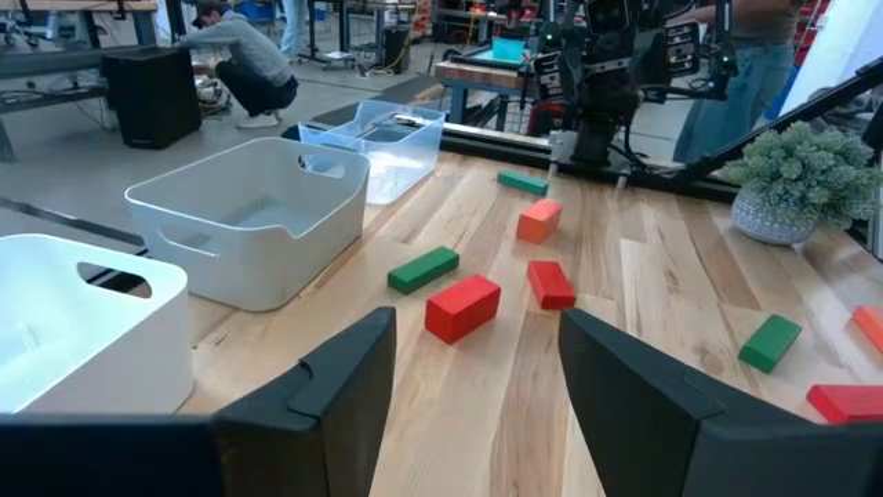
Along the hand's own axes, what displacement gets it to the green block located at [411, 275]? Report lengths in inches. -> It's 1.6 inches to the left, 4.0 inches down and 10.9 inches forward.
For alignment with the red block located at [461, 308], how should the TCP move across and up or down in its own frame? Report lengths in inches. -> The in-plane displacement from the gripper axis to the red block located at [461, 308] amounts to 0.1 inches to the right and 4.1 inches down.
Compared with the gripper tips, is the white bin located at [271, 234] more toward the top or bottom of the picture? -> The white bin located at [271, 234] is nearer the top of the picture than the gripper tips.
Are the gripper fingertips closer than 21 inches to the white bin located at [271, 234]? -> Yes
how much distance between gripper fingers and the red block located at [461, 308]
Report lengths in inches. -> Something like 9.4 inches.
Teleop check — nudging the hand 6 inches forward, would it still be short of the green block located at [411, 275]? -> Yes
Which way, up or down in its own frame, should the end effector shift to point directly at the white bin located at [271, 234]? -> In the gripper's frame, pointing straight at the white bin located at [271, 234] requires the gripper to move down.
